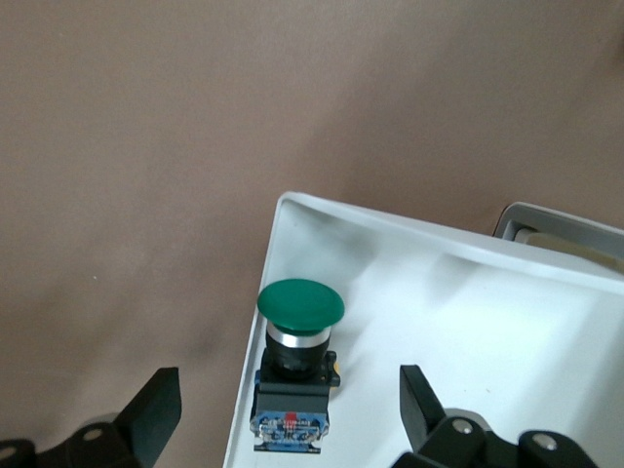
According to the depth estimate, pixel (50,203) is 25.2 centimeters from the camera.
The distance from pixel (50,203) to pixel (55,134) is 4.7 centimeters.
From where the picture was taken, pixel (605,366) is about 22.8 centimeters away.
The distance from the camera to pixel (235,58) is 23.1 centimeters.
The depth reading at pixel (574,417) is 23.7 centimeters.
